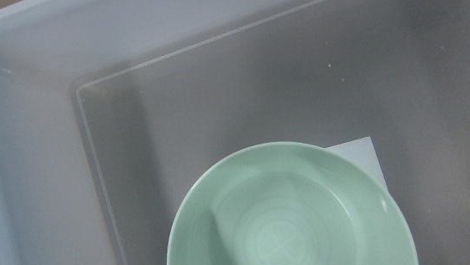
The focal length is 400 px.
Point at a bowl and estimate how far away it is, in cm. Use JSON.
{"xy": [285, 216], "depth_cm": 23.7}
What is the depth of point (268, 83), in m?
0.251
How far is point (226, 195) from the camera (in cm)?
23.6
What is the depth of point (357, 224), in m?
0.220
